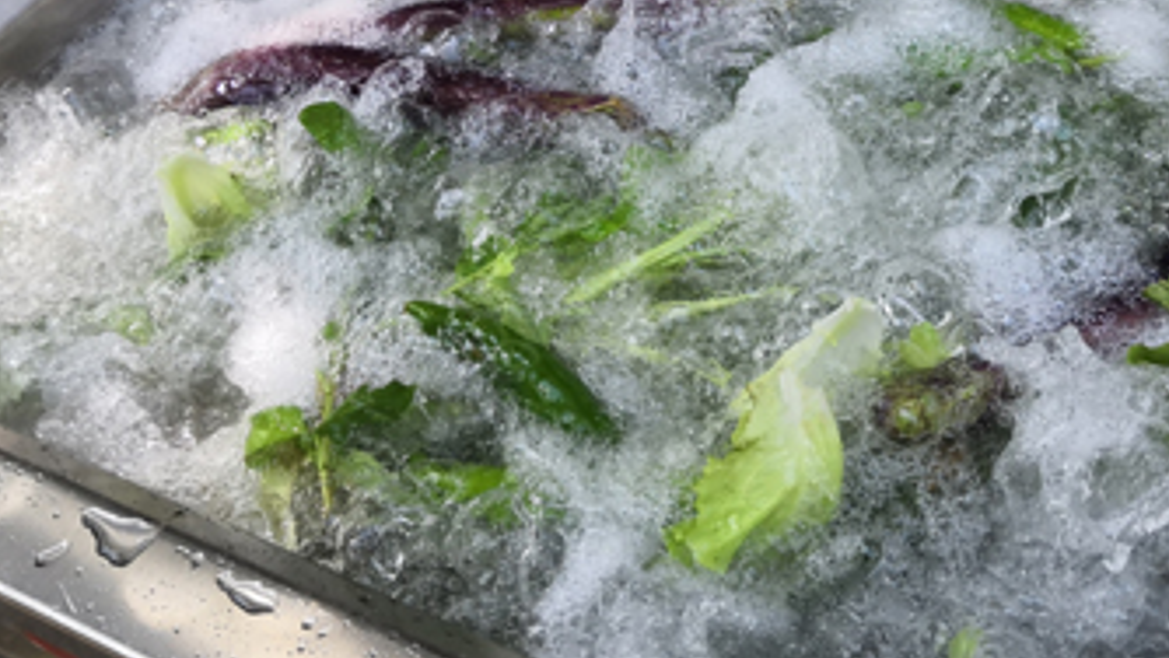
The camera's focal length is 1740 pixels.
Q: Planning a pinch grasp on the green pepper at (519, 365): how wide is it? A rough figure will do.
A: 3cm.
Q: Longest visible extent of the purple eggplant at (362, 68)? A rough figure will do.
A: 28cm.
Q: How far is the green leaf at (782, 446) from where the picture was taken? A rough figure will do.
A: 84cm.
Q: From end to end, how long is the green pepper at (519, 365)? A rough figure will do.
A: 13cm.
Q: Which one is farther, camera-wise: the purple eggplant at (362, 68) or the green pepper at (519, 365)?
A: The purple eggplant.
